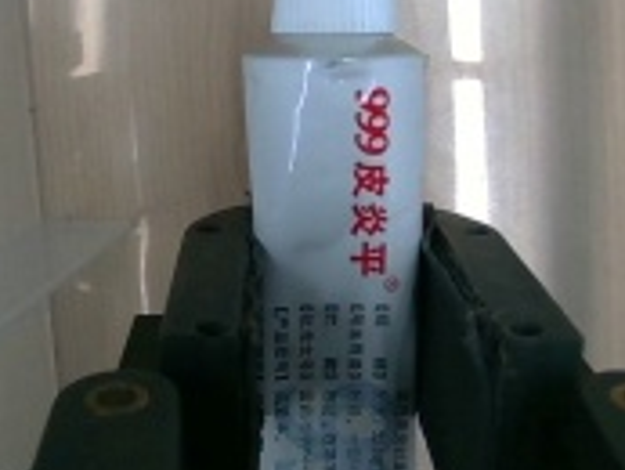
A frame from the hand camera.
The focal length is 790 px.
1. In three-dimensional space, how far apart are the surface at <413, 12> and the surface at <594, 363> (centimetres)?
About 7.0 centimetres
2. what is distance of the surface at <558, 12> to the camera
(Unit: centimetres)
About 13.2 centimetres
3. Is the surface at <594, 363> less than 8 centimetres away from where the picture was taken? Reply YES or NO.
NO
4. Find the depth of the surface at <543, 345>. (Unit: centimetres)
About 7.4 centimetres
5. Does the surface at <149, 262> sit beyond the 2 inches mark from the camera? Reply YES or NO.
YES
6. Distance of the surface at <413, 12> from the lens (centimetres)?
About 13.1 centimetres
